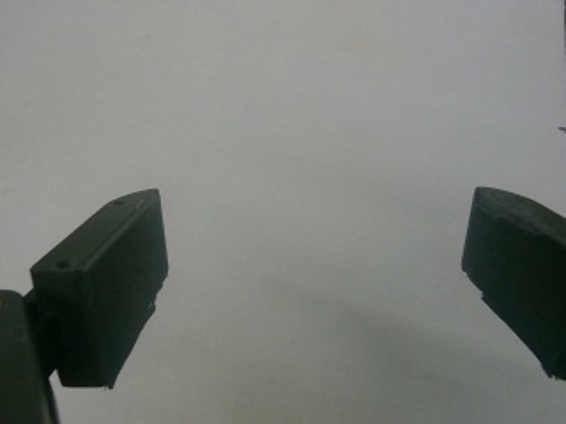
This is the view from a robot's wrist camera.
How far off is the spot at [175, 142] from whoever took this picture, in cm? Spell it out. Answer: twenty centimetres
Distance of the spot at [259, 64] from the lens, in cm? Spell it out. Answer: twenty-three centimetres
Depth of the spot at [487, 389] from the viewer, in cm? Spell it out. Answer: thirteen centimetres
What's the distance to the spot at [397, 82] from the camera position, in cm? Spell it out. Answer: twenty-two centimetres
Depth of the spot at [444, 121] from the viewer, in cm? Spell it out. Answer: twenty centimetres
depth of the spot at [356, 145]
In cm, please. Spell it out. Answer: nineteen centimetres
